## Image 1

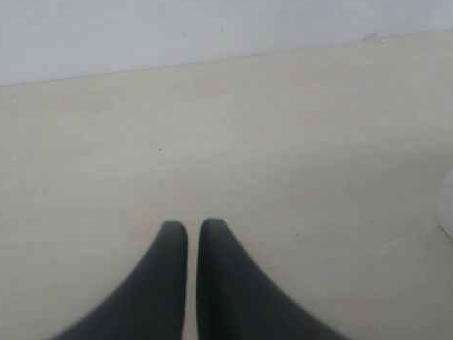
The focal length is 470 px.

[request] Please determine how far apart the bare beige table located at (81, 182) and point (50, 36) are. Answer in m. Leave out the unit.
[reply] 0.270
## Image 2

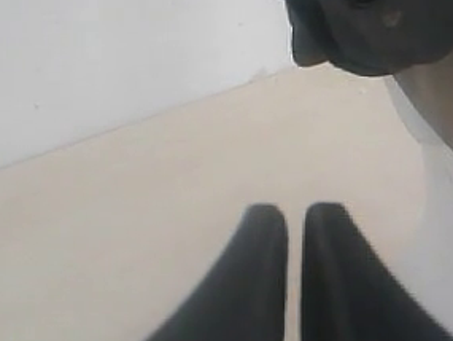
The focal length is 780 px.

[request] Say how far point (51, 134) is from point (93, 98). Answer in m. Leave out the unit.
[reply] 0.050
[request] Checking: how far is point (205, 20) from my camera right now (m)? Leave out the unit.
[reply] 0.749
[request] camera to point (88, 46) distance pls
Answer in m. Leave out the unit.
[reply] 0.715
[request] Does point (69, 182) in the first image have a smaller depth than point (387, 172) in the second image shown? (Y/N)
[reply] Y
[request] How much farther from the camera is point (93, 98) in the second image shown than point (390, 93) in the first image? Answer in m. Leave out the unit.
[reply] 0.170
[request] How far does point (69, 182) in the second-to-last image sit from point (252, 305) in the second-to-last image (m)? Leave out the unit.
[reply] 0.406
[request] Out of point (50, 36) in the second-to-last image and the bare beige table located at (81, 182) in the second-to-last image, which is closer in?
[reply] bare beige table located at (81, 182) in the second-to-last image
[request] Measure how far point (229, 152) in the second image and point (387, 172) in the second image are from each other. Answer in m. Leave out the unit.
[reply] 0.145
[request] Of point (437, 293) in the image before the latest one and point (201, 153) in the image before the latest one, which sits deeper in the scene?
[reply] point (201, 153) in the image before the latest one
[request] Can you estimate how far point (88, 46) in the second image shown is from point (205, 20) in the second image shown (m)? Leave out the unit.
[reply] 0.114
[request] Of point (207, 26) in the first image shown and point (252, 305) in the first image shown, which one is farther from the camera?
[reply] point (207, 26) in the first image shown
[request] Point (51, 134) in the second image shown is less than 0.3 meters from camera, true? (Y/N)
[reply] N
